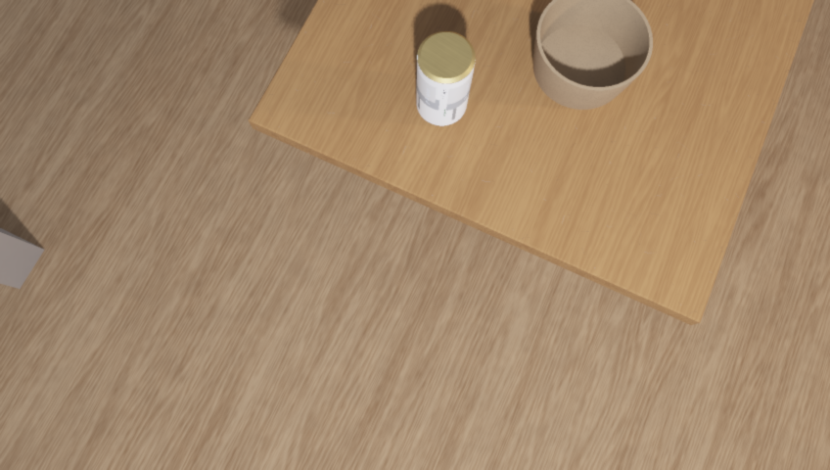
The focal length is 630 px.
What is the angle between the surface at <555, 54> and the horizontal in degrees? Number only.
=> 0
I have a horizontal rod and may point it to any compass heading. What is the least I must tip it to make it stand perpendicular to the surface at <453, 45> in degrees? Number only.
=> 90
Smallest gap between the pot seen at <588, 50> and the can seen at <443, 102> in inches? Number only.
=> 3.5
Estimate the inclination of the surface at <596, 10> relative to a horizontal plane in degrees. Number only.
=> 83
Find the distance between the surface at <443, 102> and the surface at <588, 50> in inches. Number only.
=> 9.3
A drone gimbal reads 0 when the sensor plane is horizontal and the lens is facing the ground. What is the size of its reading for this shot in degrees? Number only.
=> 14
